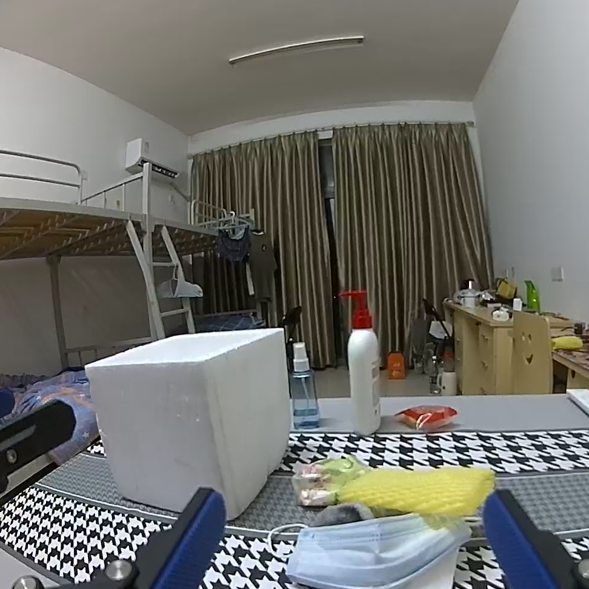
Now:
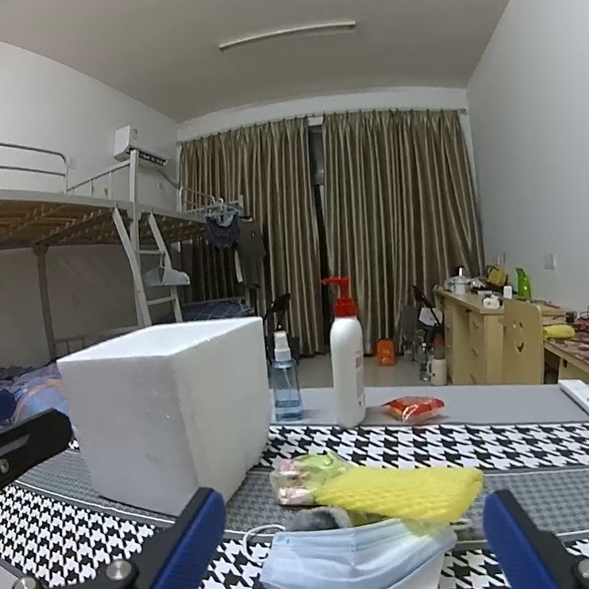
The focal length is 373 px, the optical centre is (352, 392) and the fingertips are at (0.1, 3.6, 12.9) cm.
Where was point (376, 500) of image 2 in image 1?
[395, 496]
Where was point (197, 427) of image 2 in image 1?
[224, 433]
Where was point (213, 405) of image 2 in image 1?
[239, 411]
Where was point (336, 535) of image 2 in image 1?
[360, 526]
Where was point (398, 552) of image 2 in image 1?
[417, 543]
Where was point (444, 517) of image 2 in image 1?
[460, 511]
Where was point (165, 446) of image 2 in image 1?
[193, 451]
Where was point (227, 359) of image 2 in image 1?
[252, 367]
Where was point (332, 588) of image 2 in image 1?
[357, 576]
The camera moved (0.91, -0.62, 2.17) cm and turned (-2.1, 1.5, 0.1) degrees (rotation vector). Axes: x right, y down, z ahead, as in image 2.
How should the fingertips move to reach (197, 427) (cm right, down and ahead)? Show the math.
Match in image 1: (224, 433)
Lens distortion: too large to triangulate
Depth: about 29.0 cm
Right of the camera: about -12.9 cm
Down from the camera: about 2.9 cm
Offset = (right, down, depth) - fingertips = (-12.9, 2.9, 29.0) - (0.1, 3.6, 12.9) = (-13.0, -0.7, 16.1) cm
Between the fingers? no
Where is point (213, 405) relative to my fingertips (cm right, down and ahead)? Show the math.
Match in image 1: (239, 411)
Lens distortion: too large to triangulate
Depth: about 31.5 cm
Right of the camera: about -12.4 cm
Down from the camera: about 1.2 cm
Offset = (right, down, depth) - fingertips = (-12.4, 1.2, 31.5) - (0.1, 3.6, 12.9) = (-12.5, -2.4, 18.6) cm
Between the fingers? no
